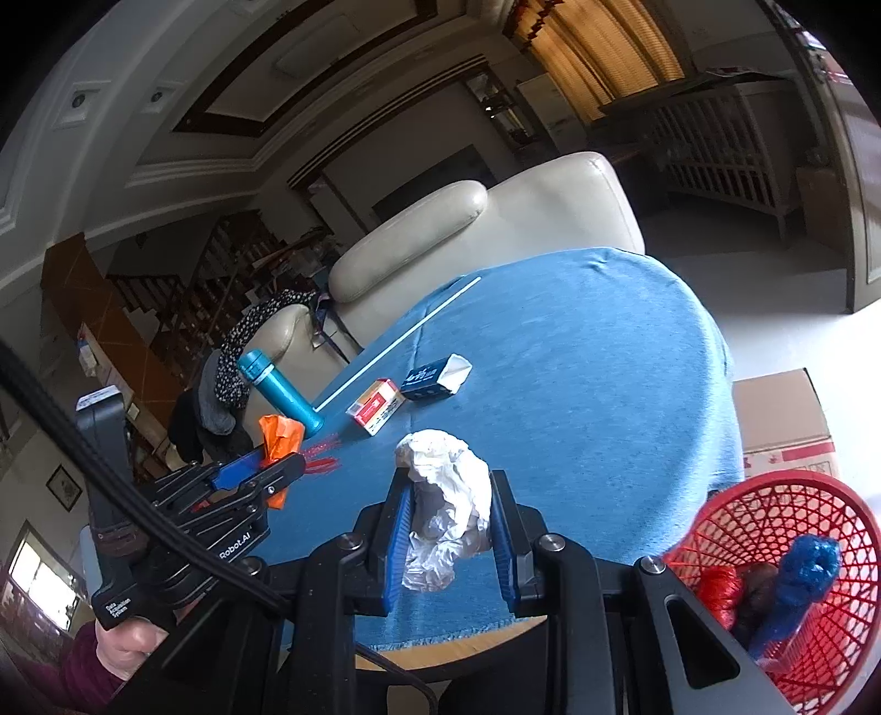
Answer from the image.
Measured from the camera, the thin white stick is thirty-three inches away.
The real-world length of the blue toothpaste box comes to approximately four inches.
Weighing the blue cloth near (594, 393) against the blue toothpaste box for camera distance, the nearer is the blue cloth.
